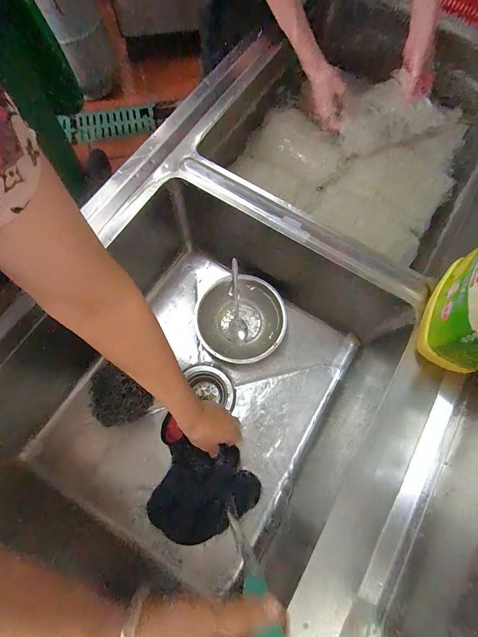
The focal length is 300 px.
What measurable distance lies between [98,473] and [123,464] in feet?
0.13

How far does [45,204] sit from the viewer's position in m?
0.21

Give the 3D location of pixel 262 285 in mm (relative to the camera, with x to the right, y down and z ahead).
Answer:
(45, -63, 572)

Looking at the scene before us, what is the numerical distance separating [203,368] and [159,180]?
1.068 ft

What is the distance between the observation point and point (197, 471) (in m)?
0.52

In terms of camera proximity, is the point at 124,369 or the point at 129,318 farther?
the point at 124,369

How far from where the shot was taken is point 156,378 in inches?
14.22

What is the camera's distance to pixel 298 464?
0.52 meters

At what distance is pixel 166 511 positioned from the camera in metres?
0.49

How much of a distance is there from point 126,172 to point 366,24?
2.147 ft

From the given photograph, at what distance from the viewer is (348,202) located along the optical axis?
1.916ft

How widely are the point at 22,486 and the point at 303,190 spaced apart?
708 mm

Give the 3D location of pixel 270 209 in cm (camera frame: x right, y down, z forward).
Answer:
(4.7, -16.1, 44.6)

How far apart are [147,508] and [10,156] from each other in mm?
514

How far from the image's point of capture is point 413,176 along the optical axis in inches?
23.71

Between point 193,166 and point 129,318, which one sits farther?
point 193,166

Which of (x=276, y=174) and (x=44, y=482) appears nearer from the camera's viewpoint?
(x=44, y=482)

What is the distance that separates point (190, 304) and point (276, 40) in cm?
51.9

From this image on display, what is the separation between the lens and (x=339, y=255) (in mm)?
429

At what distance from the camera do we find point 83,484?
49.4 centimetres

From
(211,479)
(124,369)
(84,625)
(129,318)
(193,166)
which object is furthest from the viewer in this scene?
(211,479)

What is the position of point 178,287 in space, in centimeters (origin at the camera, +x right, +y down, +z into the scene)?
(-12.2, -6.3, 60.8)

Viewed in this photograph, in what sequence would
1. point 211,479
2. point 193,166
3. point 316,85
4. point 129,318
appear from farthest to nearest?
point 316,85 → point 211,479 → point 193,166 → point 129,318
